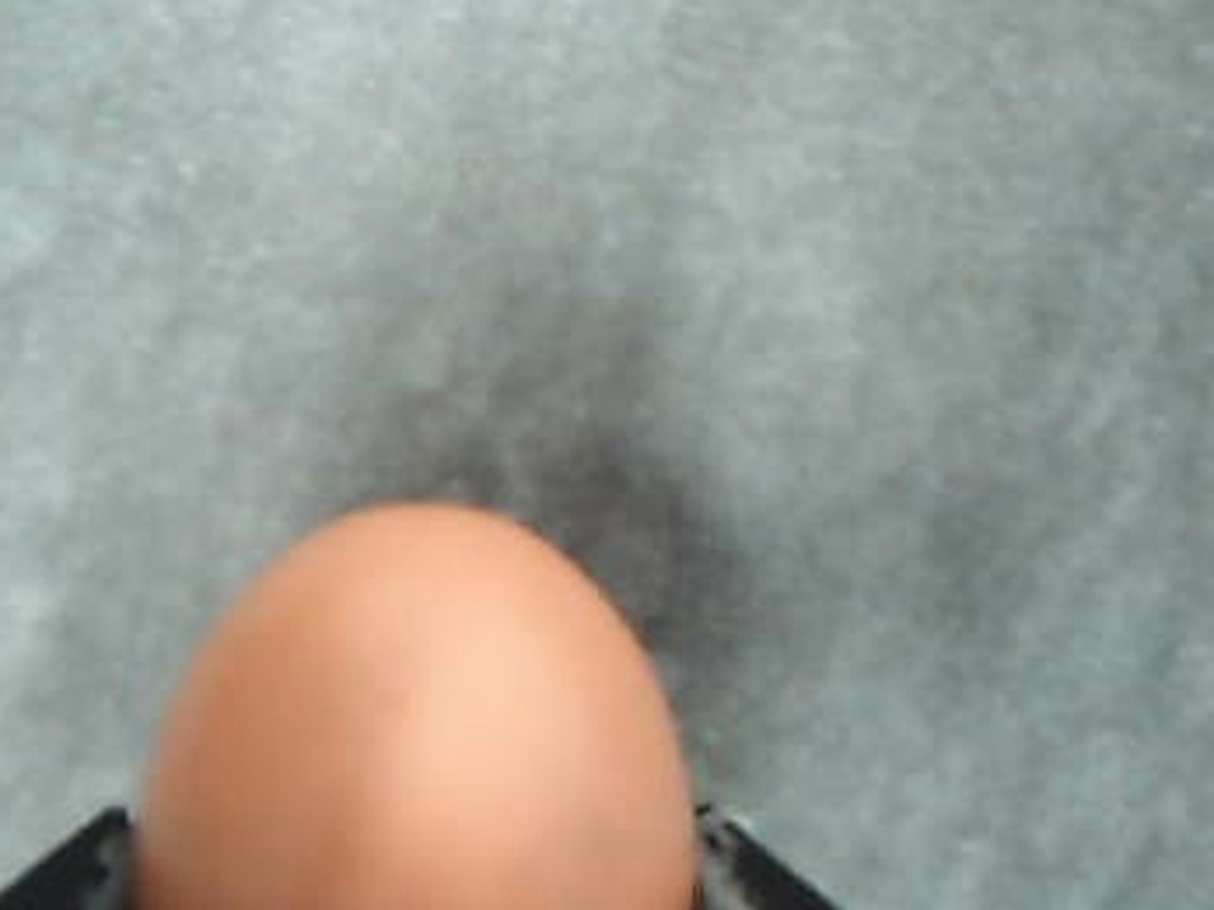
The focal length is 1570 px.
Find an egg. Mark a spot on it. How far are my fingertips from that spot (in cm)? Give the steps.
Where the fingertips would meet: pixel (429, 849), depth ≈ 13.4 cm
Egg: pixel (414, 866), depth ≈ 10.1 cm
Forward = object depth - fingertip depth = 10.1 - 13.4 = -3.3 cm
Right of the fingertips ≈ -0.1 cm
Down from the fingertips ≈ -0.5 cm
Distance = √(forward² + right² + down²) = √((-3.3)² + (-0.1)² + (-0.5)²) = 3.3 cm
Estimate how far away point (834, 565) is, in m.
0.14
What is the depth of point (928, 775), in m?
0.14
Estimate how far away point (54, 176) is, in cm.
14.4
